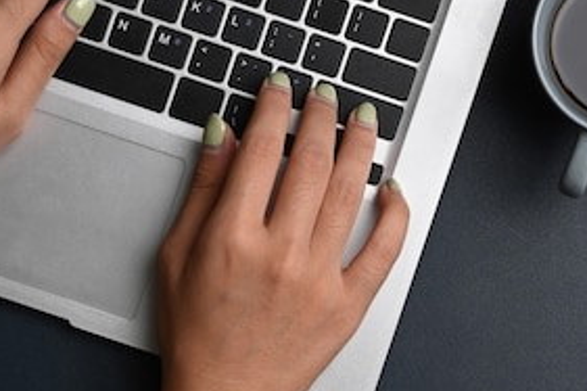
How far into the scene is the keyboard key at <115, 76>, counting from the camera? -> 65.5 centimeters
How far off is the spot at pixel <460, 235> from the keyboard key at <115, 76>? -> 16.7 centimeters
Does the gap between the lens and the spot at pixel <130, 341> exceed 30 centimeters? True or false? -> true
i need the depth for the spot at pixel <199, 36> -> 65.5 centimeters
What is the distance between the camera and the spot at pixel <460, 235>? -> 68.8 centimeters
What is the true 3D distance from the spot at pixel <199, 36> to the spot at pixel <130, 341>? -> 13.5 centimeters
